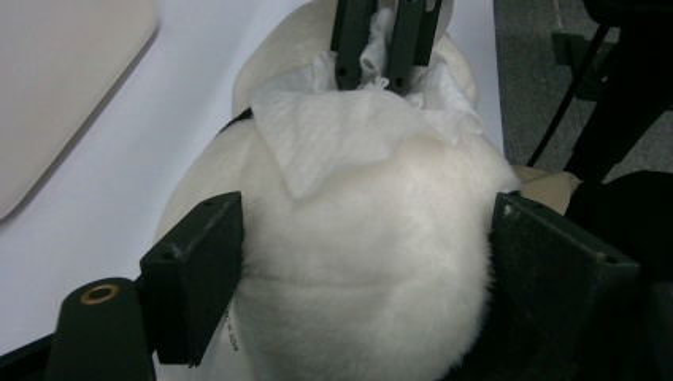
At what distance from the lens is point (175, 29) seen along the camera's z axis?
0.326m

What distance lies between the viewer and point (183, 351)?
0.232 feet

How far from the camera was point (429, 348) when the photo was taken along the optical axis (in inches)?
3.09

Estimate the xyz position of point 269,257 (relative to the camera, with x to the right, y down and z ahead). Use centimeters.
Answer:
(-1.8, 1.8, 9.1)

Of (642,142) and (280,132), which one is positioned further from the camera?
(642,142)

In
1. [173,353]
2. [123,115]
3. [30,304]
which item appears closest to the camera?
[173,353]

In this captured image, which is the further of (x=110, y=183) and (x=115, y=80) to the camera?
(x=115, y=80)

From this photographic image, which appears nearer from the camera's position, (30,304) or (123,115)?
(30,304)

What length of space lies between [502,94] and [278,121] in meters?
1.250

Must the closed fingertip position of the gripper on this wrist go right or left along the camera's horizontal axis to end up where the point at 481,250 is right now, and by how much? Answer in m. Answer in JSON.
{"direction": "right", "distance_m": 0.029}

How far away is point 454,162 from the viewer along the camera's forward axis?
0.096 metres

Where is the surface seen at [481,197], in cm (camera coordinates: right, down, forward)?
(4.1, 0.2, 9.7)

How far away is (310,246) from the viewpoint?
0.292ft

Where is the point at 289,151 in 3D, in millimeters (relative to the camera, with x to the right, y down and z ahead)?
(-13, -11, 94)

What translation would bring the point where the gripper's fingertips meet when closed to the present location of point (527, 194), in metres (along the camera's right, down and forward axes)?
(0.186, -0.004, 0.238)

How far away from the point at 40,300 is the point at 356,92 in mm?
239

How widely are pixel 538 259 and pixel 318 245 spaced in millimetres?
51

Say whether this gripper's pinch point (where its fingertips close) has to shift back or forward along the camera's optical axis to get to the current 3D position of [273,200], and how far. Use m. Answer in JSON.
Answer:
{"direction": "back", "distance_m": 0.018}

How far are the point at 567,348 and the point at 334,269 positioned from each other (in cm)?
5.1

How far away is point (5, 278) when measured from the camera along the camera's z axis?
0.218 m

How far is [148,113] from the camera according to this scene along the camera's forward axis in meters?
0.280

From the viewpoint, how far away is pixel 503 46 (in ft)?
4.167

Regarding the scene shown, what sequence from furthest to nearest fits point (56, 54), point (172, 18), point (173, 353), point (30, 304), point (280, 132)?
point (172, 18) > point (56, 54) > point (30, 304) > point (280, 132) > point (173, 353)

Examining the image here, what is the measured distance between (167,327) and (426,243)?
0.062 m

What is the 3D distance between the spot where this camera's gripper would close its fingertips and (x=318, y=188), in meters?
0.028

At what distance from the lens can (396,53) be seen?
0.098m

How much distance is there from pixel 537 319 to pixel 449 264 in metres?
0.022
